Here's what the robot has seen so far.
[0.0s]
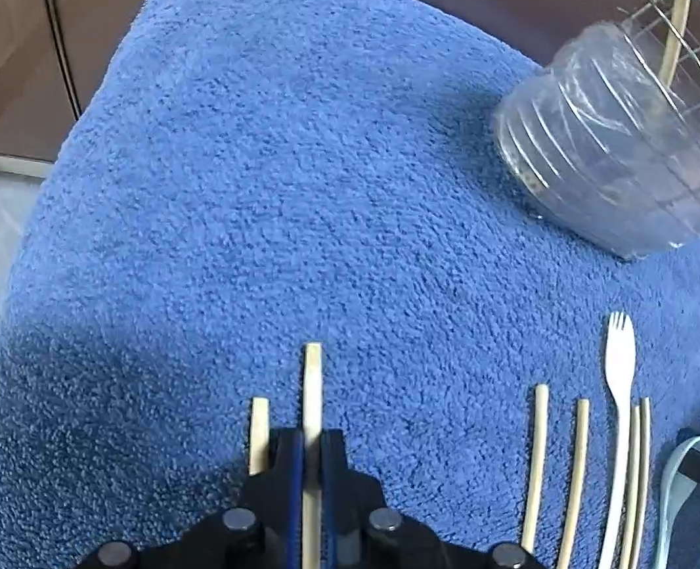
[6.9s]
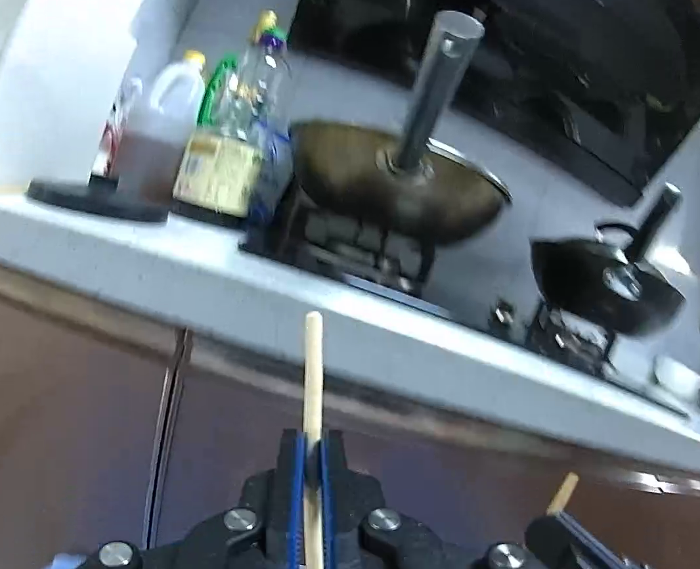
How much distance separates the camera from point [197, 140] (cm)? 45.2
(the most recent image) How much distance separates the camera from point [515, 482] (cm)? 31.6
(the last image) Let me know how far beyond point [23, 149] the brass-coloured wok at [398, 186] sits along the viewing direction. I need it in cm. 16.9
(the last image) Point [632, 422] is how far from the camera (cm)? 31.1
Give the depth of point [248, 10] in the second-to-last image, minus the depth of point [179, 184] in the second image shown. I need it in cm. -29.8
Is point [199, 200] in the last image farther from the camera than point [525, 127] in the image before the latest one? yes
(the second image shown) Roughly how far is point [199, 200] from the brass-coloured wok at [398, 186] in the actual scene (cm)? 23.3
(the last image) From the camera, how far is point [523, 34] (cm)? 57.9
